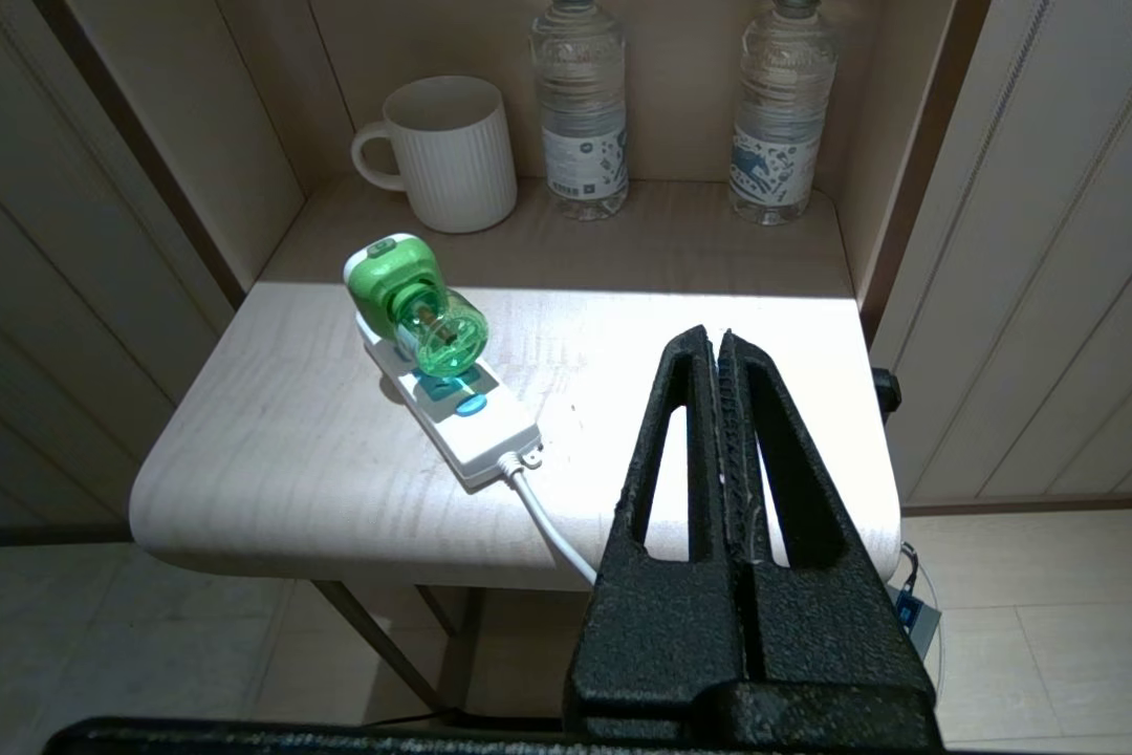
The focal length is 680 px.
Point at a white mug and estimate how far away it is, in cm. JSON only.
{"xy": [441, 124], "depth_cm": 52.7}
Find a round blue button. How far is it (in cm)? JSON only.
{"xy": [474, 402], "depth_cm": 40.5}
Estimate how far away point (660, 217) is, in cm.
56.5
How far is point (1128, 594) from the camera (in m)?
1.135
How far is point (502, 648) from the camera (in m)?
1.042
